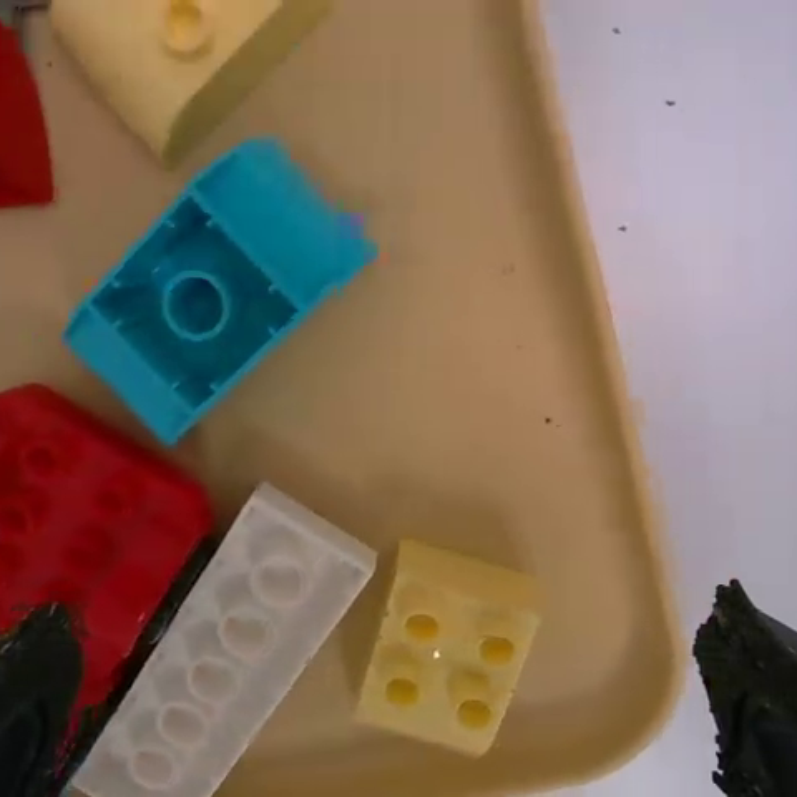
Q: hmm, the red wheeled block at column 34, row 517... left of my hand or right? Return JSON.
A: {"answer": "left"}
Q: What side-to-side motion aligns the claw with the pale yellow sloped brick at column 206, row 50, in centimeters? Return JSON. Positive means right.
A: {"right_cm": -3.2}
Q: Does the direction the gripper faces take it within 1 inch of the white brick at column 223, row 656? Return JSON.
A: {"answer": false}
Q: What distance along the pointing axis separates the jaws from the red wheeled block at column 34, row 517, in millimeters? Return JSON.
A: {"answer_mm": 45}
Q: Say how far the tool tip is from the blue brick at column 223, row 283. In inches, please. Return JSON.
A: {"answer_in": 2.9}
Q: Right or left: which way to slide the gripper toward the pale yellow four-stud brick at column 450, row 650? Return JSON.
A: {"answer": "right"}
